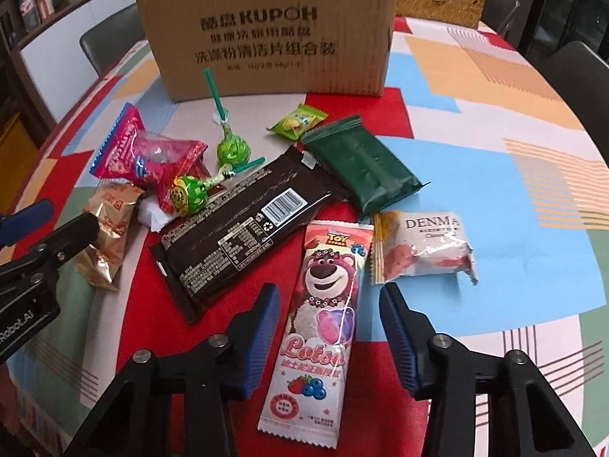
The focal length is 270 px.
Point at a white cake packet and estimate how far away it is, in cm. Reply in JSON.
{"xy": [422, 248], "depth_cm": 13.1}
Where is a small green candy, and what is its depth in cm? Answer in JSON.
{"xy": [297, 121], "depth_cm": 20.2}
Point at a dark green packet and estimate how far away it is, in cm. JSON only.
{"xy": [365, 165], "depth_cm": 18.1}
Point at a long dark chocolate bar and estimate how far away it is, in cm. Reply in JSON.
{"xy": [243, 231], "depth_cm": 15.0}
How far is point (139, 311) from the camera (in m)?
0.135
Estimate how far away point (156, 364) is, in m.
0.062
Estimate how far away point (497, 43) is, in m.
0.397
